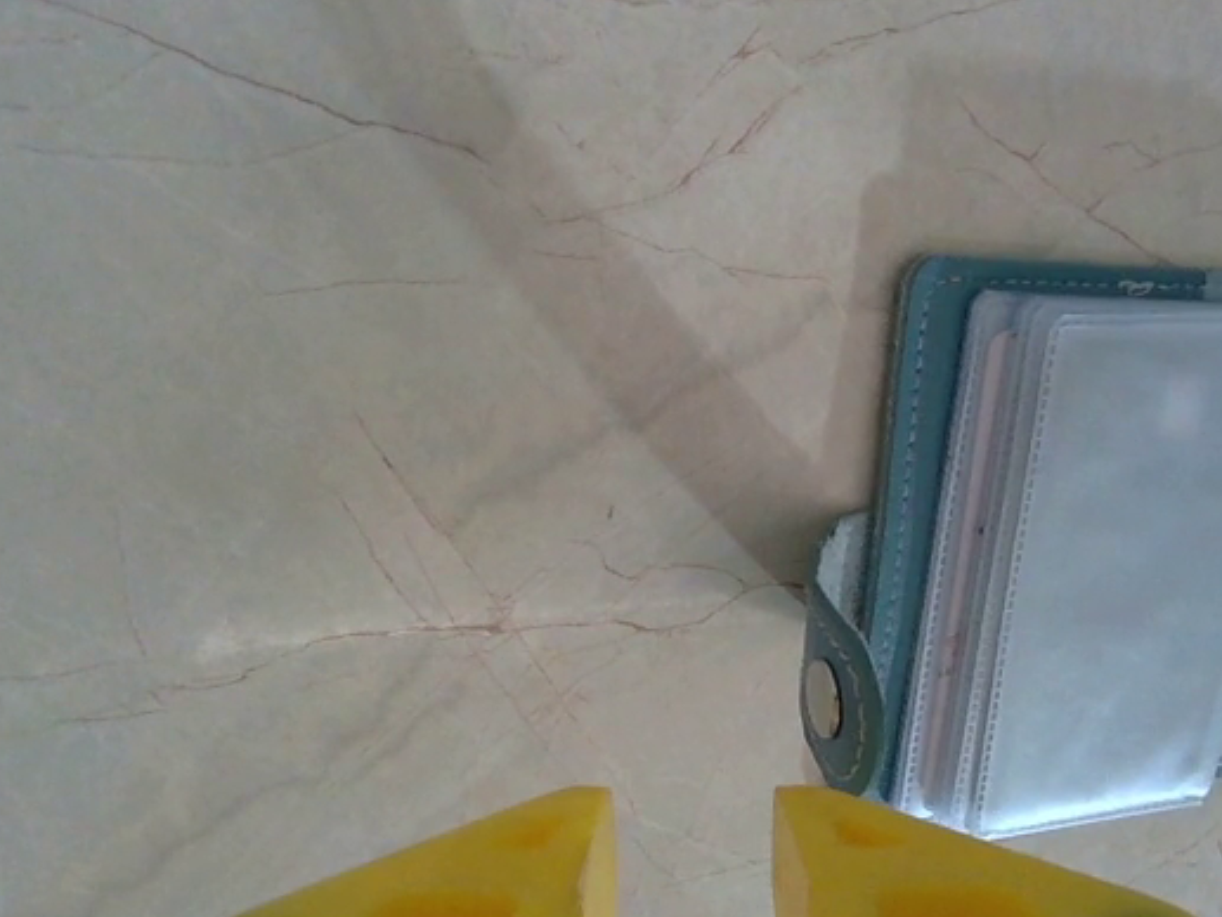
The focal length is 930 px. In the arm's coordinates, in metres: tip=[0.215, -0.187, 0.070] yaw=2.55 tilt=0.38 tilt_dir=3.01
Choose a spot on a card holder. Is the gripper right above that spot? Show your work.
Card holder: at (1074, 710)
Going straight down, the gripper lands at: (569, 616)
Error right in the image ≈ 0.086 m
Error up in the image ≈ -0.026 m
Image right, in the arm's axes = (cos(yaw), sin(yaw)) = (cos(2.55), sin(2.55)) = (-0.830, 0.558)
Image up, in the arm's axes = (-sin(yaw), cos(yaw)) = (-0.558, -0.830)
Move = error right × image right + error up × image up = 0.086 × (-0.830, 0.558) + (-0.026) × (-0.558, -0.830) = (-0.057, 0.070) m
New position = tip + move = (0.215, -0.187) + (-0.057, 0.070) = (0.158, -0.117) m
Length of the move = √((-0.057)² + 0.070²) = 0.090 m
Lined up (within 0.02 m)? 0.090 ≥ 0.02, so no
